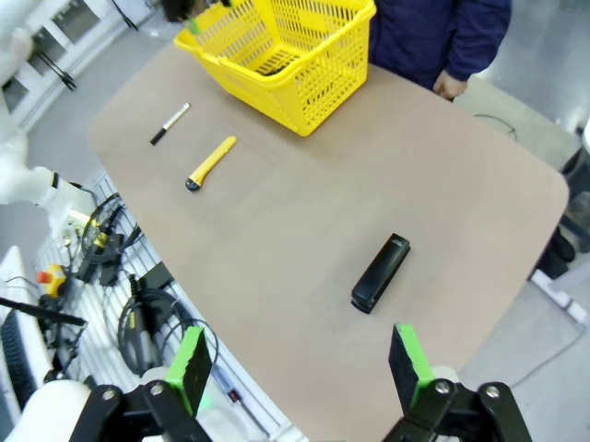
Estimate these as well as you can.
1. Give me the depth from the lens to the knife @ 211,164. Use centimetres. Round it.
68 centimetres
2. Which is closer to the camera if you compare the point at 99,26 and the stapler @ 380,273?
The stapler @ 380,273
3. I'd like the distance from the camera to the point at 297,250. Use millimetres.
564 millimetres
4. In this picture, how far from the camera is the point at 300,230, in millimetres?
574 millimetres
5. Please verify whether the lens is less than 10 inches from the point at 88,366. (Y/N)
N
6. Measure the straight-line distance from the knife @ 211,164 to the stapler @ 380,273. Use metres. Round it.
0.43 metres
